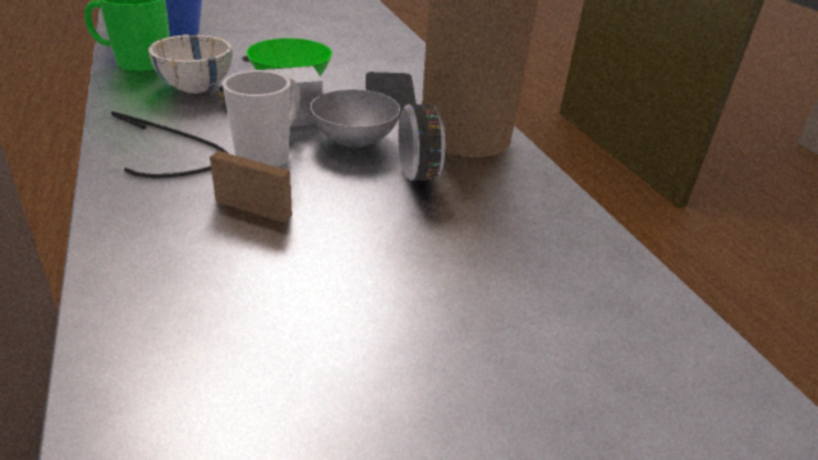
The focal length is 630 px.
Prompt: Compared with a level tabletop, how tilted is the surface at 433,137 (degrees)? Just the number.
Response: 56

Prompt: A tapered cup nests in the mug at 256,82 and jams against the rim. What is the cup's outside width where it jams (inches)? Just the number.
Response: 2.6

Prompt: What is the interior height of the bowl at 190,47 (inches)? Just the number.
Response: 2.2

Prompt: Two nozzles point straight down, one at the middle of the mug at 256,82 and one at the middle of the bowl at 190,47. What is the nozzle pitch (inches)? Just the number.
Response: 9.2

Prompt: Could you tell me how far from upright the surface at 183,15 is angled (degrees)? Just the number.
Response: 12

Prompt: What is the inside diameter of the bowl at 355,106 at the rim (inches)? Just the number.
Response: 4.2

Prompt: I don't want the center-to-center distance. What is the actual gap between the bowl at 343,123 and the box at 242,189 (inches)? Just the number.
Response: 5.2

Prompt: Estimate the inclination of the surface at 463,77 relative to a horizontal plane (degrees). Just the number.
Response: 89

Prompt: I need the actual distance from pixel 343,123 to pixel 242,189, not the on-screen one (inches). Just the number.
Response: 8.7

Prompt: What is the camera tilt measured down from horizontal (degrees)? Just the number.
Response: 35

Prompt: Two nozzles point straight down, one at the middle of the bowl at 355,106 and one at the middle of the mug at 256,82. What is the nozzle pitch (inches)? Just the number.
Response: 4.8

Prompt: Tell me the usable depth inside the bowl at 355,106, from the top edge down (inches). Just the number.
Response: 1.7

